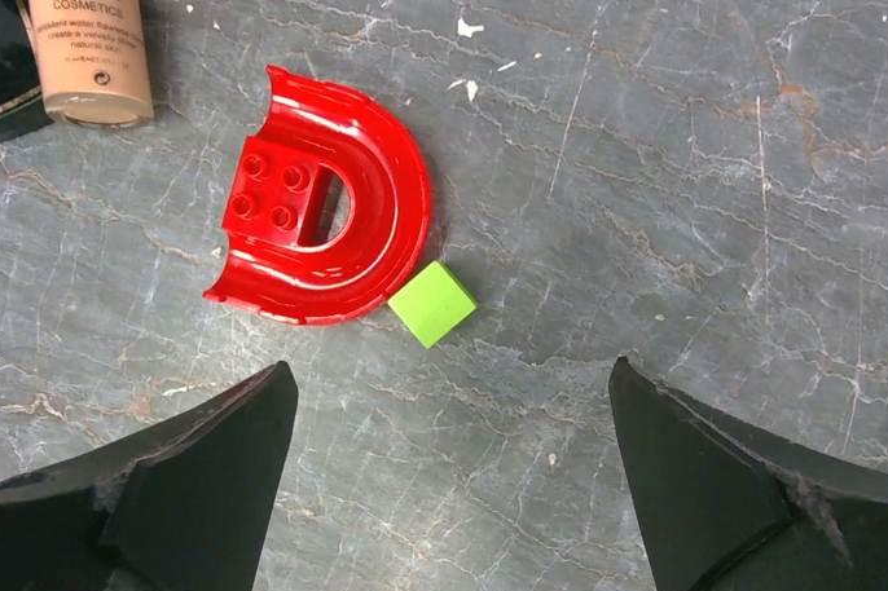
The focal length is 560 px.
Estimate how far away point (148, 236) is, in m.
0.241
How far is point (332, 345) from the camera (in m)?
0.239
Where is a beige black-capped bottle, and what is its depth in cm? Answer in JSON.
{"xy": [87, 58], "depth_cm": 20.5}
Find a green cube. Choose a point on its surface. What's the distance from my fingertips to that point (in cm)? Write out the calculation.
Where the fingertips would meet: at (452, 375), depth ≈ 15.0 cm
Green cube: at (432, 303), depth ≈ 21.2 cm
Forward = object depth - fingertip depth = 21.2 - 15.0 = 6.2 cm
Right of the fingertips ≈ -0.8 cm
Down from the fingertips ≈ -2.0 cm
Straight-line distance = sqrt(forward^2 + right^2 + down^2) = sqrt(6.2^2 + (-0.8)^2 + (-2.0)^2) = 6.6 cm
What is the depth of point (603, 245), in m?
0.232
